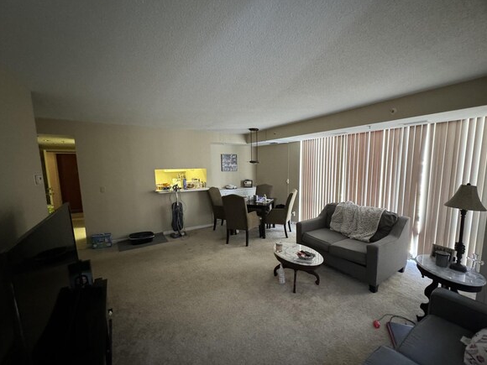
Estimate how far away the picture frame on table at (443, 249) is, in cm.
218.4
